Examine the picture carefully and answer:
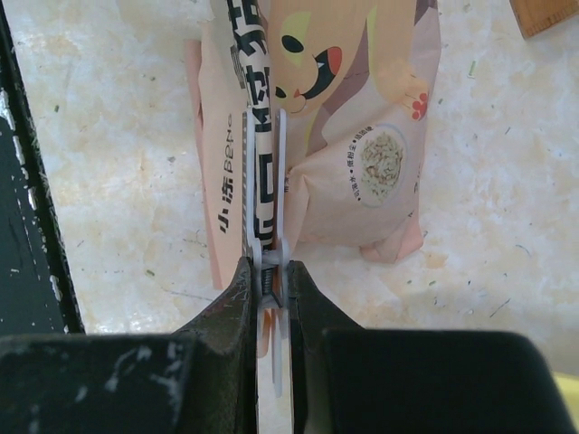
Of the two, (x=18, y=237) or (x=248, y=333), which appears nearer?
(x=248, y=333)

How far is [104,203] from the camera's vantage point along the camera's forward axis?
250mm

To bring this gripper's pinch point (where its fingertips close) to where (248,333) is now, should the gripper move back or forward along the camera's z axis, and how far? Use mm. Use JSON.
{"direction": "back", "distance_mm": 73}

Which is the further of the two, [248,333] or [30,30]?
[30,30]

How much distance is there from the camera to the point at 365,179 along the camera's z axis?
0.206 meters

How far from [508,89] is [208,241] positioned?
276mm

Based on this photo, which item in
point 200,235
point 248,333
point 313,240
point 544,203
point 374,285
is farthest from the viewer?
point 544,203

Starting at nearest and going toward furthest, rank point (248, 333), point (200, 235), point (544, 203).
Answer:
point (248, 333)
point (200, 235)
point (544, 203)

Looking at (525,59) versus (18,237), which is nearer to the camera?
(18,237)

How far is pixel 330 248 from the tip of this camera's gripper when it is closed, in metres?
0.135

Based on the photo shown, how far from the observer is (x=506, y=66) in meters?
0.293

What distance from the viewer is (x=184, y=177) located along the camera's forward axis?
25.8 centimetres

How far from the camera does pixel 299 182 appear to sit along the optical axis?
0.195 metres

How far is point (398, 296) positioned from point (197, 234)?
0.168 m

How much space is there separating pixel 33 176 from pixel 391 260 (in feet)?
0.872

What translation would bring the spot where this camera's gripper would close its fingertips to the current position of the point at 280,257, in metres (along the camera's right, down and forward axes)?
(0.000, -0.005, -0.009)

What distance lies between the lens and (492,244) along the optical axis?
301 millimetres

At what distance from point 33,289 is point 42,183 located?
74 mm

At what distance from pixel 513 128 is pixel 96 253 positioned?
34.6 centimetres

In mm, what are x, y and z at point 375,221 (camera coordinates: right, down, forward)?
(54, 1, 223)

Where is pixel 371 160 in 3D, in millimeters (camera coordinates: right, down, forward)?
(47, -34, 205)

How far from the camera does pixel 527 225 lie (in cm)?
30.6

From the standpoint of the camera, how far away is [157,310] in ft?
0.855

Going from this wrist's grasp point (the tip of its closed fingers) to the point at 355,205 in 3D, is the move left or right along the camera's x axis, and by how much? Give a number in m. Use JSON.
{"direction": "right", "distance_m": 0.042}

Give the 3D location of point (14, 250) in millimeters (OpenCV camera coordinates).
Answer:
(-189, 21, 241)

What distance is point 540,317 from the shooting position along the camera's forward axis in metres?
0.314

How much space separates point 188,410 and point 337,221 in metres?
0.189
